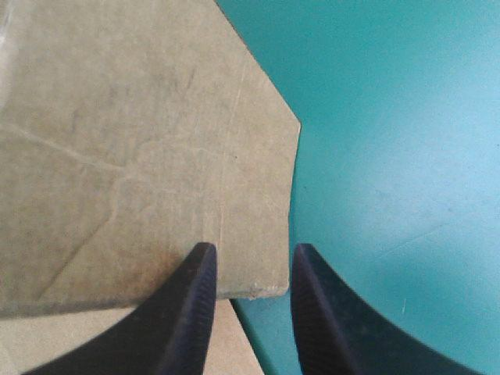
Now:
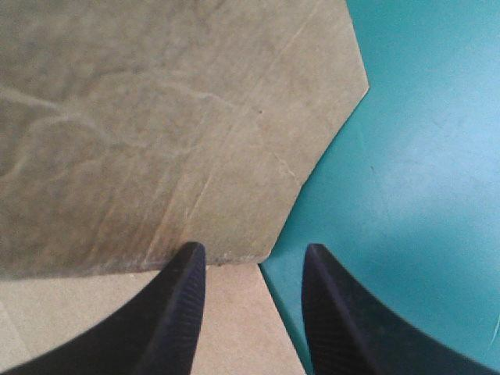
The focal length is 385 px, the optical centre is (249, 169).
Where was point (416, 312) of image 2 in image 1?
hidden
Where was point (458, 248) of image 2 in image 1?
[369, 247]
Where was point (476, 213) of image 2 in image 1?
[380, 218]
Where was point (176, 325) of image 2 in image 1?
on the gripper
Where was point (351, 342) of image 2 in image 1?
on the gripper
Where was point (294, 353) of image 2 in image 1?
[248, 346]
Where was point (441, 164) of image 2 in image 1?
[353, 182]
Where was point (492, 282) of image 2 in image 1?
[395, 272]
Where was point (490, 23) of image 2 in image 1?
[381, 75]
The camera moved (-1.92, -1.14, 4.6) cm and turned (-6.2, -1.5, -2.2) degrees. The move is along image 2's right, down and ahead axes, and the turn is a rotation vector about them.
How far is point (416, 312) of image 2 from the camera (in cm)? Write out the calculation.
In image 1: hidden, so can't triangulate
Depth: about 17.0 cm
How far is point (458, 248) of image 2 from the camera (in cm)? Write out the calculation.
In image 1: (369, 247)
Lens distortion: small
Corrected for the turn = (369, 247) rotated by (6.2, 1.5, 2.2) degrees = (376, 210)
Shift in x = 376 - 458 = -82 px
Pixels from centre = 376 - 249 = 127 px
Depth = (focal length * move right - pixels from centre * move ahead) / shift = (385 * (-1.92) - 127 * 4.6) / (-82) = (-739.2 - 584.2) / (-82) = -1323.4 / (-82) = 16.1 cm
